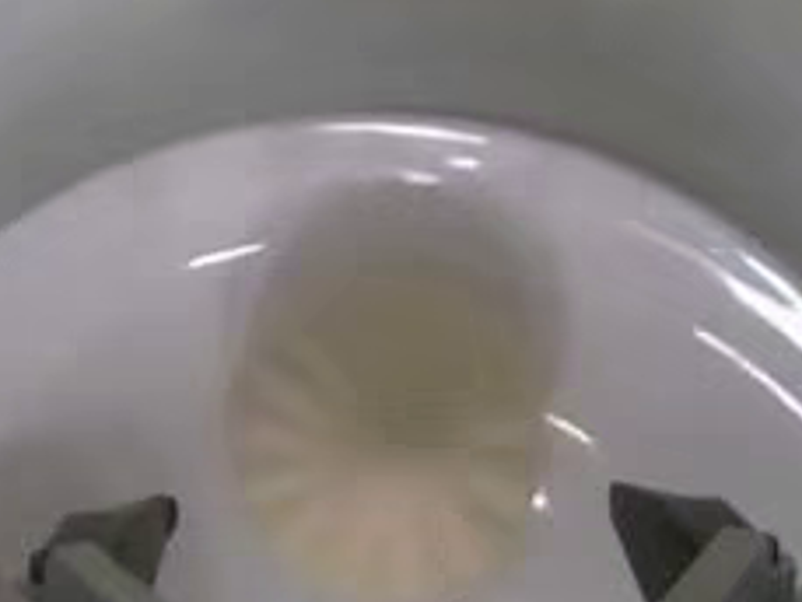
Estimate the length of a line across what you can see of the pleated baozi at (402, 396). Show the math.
True span ≈ 7.5 cm
Endpoints: (232, 383), (547, 408)
Span in pixels = √((547 − 232)² + (408 − 383)²) = 316 px
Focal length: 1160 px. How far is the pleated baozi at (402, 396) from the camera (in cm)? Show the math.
Depth = focal length × true span / span in pixels = 1160 × 7.5 / 316 = 27.5 cm
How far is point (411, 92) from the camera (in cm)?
30.6
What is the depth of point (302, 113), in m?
0.30
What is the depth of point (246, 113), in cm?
30.3
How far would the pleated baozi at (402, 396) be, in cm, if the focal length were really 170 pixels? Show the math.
Depth = focal length × true span / span in pixels = 170 × 7.5 / 316 = 4.0 cm
